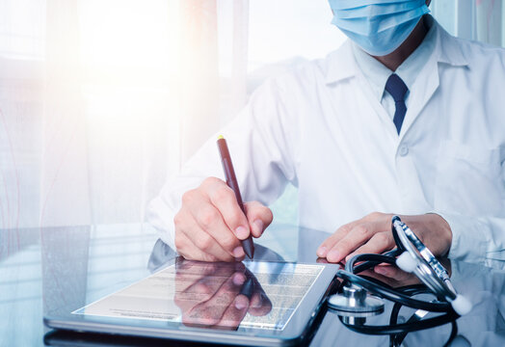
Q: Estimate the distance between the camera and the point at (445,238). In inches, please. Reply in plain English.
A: The camera sees the point at (445,238) at a depth of 33.0 inches.
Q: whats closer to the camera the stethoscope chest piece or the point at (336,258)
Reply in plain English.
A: Of the stethoscope chest piece and the point at (336,258), nearest the camera position is the stethoscope chest piece.
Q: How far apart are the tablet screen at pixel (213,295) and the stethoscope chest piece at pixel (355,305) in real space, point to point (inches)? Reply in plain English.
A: A string stretched from the tablet screen at pixel (213,295) to the stethoscope chest piece at pixel (355,305) would measure 4.7 inches.
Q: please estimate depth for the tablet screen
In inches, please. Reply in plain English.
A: From where the picture was taken, the tablet screen is about 23.4 inches away.
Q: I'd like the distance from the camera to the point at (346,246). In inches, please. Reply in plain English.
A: The depth of the point at (346,246) is 29.7 inches.
